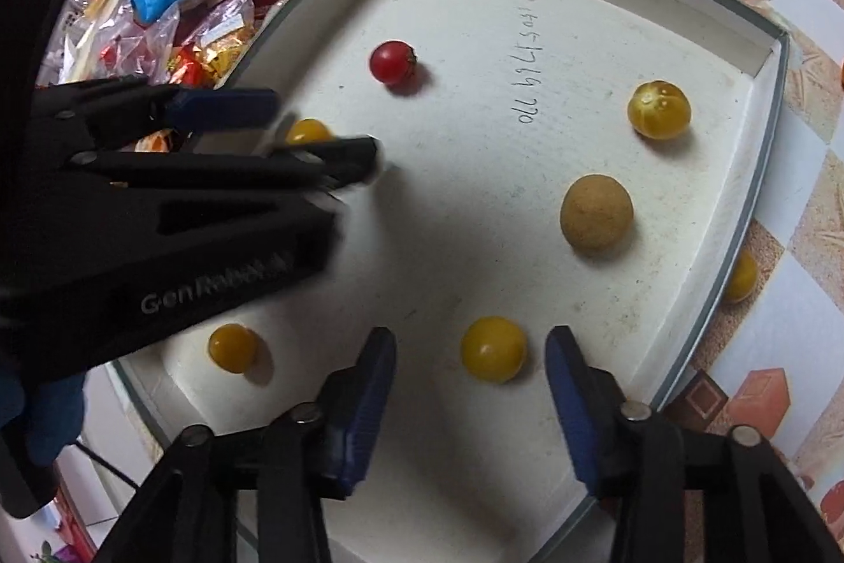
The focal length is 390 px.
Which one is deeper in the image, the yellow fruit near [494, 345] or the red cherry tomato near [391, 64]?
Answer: red cherry tomato
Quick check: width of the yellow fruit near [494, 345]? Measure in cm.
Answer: 2.1
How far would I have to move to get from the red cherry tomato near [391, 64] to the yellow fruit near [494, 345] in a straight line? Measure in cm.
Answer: 11.5
